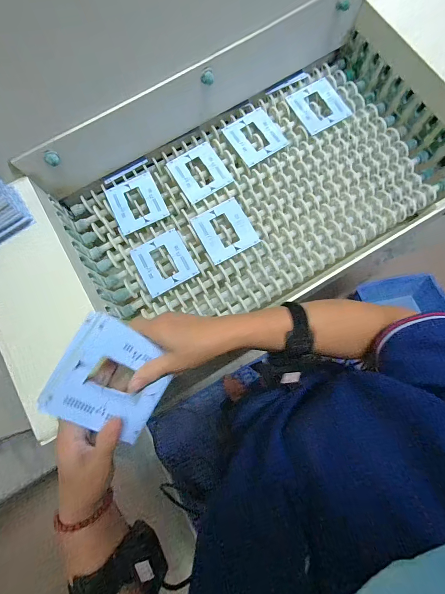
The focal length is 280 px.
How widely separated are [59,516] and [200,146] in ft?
2.067

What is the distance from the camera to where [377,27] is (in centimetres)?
55.6

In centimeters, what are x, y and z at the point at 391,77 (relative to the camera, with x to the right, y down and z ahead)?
(34.7, -45.1, 58.2)

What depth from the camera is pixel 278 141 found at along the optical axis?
589mm

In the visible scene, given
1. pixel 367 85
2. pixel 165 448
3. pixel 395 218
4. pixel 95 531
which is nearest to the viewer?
pixel 95 531

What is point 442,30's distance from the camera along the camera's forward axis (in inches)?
24.68

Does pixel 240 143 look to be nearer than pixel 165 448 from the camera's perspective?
No

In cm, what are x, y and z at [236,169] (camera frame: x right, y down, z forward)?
(2.9, -26.7, 59.4)

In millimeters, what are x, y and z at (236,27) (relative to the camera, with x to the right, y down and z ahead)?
(29, -559, 587)

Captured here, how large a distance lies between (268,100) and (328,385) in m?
0.604

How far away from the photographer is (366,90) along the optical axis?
63.1cm

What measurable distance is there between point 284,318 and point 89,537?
12.07 inches

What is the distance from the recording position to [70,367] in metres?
0.270

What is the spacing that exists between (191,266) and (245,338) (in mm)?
258

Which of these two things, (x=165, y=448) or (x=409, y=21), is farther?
(x=409, y=21)

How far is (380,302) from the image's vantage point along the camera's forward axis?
132.8 centimetres

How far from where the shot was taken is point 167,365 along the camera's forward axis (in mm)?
308

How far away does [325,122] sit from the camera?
1.949ft

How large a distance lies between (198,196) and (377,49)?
0.472m

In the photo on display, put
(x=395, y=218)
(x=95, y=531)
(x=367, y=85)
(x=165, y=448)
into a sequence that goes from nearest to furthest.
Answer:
1. (x=95, y=531)
2. (x=165, y=448)
3. (x=395, y=218)
4. (x=367, y=85)

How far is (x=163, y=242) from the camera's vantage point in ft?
1.835

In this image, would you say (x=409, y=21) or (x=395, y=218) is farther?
(x=409, y=21)

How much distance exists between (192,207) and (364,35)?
500 mm
